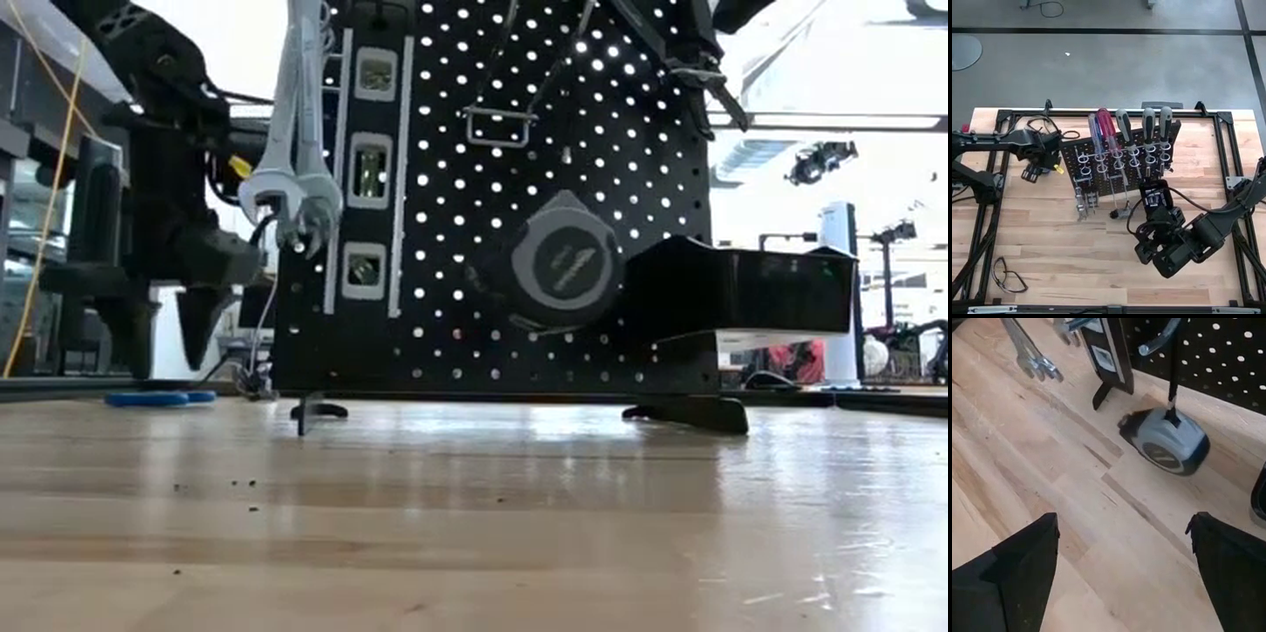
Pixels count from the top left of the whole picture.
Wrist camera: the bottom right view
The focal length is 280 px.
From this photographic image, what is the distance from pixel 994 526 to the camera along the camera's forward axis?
34.4 cm

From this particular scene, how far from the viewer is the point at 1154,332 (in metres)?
0.288

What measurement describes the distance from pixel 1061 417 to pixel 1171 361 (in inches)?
6.04

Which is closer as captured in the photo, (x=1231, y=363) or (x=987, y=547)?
(x=1231, y=363)

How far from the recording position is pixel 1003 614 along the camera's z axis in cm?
5.9

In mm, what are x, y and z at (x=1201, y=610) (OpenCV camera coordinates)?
(86, 127, 266)

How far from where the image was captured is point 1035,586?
0.078 m

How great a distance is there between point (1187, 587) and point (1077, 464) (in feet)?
0.592

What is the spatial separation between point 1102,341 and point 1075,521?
0.189 meters

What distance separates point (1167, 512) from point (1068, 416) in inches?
7.00

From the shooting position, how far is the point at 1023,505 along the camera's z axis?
34.4cm

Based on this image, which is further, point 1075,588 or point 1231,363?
point 1075,588

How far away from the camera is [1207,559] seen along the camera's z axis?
0.303ft

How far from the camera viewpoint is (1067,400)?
0.379 meters

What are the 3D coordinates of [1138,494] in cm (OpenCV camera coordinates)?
(3.2, 2.2, 31.6)

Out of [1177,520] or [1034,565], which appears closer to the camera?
[1034,565]

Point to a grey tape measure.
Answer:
[1166,444]

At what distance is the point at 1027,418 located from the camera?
1.264 ft
